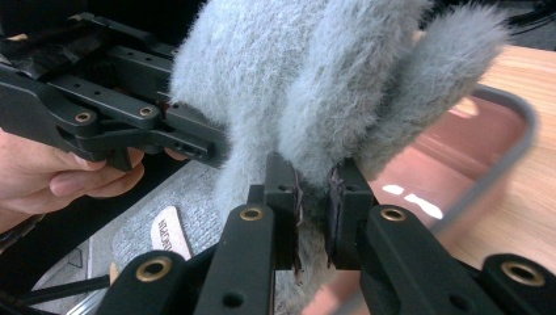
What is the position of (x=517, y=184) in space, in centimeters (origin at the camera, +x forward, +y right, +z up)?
(25.2, 21.4, -2.4)

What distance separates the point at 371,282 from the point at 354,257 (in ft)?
0.039

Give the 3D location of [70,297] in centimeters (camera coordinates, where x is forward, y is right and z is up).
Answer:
(128.9, -94.5, -63.8)

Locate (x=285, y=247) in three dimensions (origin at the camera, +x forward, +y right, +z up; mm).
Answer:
(82, 2, -26)

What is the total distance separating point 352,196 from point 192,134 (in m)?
0.082

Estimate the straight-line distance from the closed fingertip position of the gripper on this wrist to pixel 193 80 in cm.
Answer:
6.5

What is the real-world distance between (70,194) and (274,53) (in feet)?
0.571

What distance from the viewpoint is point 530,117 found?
197 mm

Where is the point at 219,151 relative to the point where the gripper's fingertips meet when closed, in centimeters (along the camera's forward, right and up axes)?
(2.5, -3.7, 0.9)

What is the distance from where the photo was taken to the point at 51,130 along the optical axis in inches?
5.18

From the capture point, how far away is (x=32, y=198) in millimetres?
190

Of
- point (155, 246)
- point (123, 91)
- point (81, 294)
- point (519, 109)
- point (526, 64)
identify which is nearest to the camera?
point (123, 91)

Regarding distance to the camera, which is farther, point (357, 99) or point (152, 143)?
point (152, 143)

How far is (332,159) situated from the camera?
0.092 m

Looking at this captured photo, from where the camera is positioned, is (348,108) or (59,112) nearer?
(348,108)

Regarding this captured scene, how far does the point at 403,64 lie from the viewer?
0.090 m

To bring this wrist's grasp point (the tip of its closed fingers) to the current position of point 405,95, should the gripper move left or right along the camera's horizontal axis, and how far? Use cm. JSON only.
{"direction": "right", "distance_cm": 3.2}

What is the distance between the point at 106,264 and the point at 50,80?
1557 millimetres

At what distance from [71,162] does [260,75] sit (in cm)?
12.2

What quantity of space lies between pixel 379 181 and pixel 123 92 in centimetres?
25.8

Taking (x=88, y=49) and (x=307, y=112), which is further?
(x=88, y=49)

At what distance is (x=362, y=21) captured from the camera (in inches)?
2.95

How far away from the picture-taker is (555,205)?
0.231 m

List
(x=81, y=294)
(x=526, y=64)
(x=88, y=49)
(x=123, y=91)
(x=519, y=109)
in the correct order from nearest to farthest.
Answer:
1. (x=88, y=49)
2. (x=123, y=91)
3. (x=519, y=109)
4. (x=526, y=64)
5. (x=81, y=294)

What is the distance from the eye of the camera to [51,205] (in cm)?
19.8

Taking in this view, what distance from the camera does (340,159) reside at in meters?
0.093

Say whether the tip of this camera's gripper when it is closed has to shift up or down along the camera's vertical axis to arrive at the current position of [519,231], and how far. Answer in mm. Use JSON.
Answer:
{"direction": "down", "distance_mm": 54}
